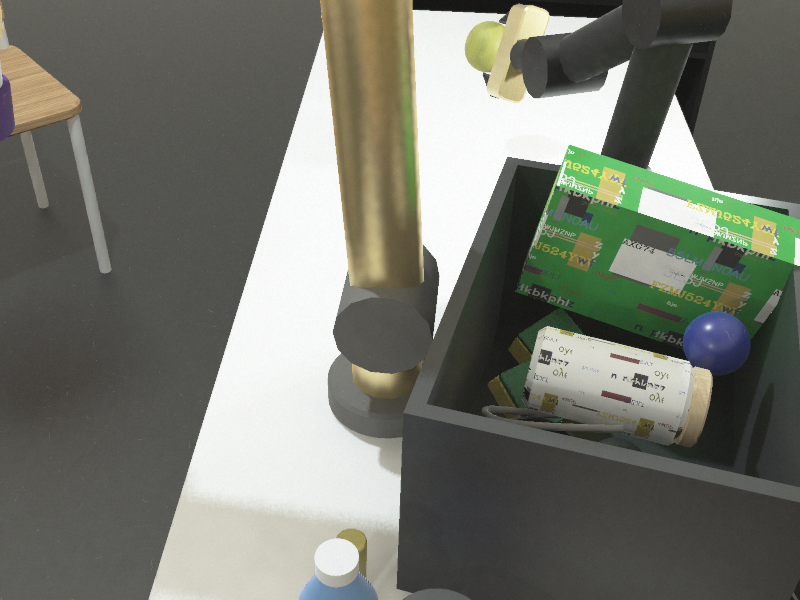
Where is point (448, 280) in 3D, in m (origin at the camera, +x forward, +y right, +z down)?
(1.170, 0.062, -0.025)

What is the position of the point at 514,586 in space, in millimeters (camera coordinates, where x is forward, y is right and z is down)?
(763, 95, 238)

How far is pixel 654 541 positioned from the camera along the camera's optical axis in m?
0.68

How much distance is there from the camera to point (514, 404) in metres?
0.88

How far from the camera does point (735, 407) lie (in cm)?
98.6

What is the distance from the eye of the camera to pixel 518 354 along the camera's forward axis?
3.240 ft

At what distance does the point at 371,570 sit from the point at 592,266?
1.186 feet

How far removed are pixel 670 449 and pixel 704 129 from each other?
89.81 inches

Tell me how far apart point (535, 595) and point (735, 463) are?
0.942ft

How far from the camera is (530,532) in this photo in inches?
28.20

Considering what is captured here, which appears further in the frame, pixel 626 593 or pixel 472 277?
pixel 472 277

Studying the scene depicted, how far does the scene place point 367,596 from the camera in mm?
642

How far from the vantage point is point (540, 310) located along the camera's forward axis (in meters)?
1.07

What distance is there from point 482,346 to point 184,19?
3.02 meters

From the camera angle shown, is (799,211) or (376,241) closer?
(376,241)

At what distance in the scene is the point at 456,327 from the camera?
2.491 feet

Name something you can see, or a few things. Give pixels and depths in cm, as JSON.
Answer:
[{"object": "box", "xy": [655, 250], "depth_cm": 87.2}]

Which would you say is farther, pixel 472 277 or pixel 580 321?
pixel 580 321
